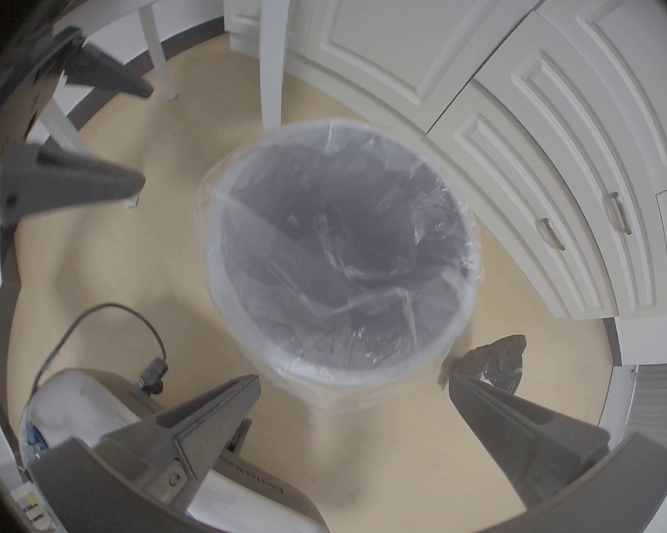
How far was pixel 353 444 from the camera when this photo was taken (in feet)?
1.03

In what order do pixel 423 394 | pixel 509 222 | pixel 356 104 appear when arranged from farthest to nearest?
1. pixel 356 104
2. pixel 509 222
3. pixel 423 394

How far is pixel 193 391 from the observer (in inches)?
11.47

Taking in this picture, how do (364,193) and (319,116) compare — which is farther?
(319,116)

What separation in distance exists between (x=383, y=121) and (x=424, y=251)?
0.46 meters

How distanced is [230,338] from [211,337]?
1.40 inches

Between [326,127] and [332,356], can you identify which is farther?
[326,127]

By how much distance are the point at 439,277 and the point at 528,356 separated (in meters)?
0.63

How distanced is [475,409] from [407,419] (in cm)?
39.5

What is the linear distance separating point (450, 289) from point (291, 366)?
14.4cm

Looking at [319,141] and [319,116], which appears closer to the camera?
[319,141]

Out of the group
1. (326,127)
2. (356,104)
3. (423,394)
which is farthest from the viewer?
(356,104)

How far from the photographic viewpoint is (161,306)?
1.032 feet

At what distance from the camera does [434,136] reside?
1.348 ft

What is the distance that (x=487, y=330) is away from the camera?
42.6cm

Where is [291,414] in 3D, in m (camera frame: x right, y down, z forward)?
(-0.080, 0.265, 0.314)

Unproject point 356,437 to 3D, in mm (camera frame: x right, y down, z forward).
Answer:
(40, 333, 319)

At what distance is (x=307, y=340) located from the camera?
0.14 metres

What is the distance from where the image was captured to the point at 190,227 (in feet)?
1.17

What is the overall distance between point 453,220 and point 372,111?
469 millimetres

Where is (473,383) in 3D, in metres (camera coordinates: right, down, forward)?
(0.061, 0.052, 0.069)

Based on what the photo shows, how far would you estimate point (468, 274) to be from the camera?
16.5cm

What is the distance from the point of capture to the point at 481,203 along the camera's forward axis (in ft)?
1.51
